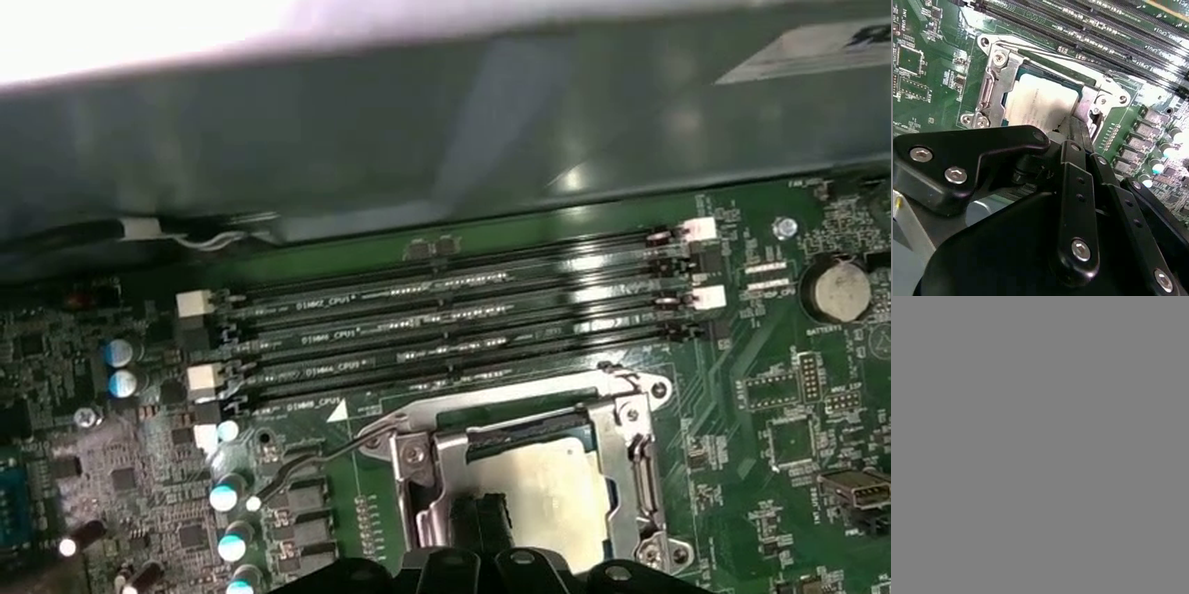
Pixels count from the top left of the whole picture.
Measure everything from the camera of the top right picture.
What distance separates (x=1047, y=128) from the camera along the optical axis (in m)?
0.174

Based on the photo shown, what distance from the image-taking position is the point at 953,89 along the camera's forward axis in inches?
6.74

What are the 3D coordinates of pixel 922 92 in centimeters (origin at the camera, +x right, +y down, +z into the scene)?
(-8.3, -3.9, 17.5)

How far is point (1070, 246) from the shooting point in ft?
0.210

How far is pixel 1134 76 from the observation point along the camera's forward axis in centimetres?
14.9

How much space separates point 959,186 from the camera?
0.237 ft

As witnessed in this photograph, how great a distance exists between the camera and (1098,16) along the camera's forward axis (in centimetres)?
13.5

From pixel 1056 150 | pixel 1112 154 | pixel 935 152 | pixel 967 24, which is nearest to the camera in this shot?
pixel 935 152

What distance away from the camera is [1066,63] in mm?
151

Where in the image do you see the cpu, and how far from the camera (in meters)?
[1036, 102], 0.157 meters

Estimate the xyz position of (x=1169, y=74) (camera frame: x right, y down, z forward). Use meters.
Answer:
(0.079, -0.045, 0.144)

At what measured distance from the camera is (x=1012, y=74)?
15.4 cm

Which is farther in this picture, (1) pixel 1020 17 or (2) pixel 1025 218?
(1) pixel 1020 17

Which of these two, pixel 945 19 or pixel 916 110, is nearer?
pixel 945 19

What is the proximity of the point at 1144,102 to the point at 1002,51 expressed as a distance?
0.096 metres

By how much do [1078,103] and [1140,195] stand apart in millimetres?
70

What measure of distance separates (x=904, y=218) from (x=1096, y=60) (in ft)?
0.420

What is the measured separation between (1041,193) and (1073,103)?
8.2cm
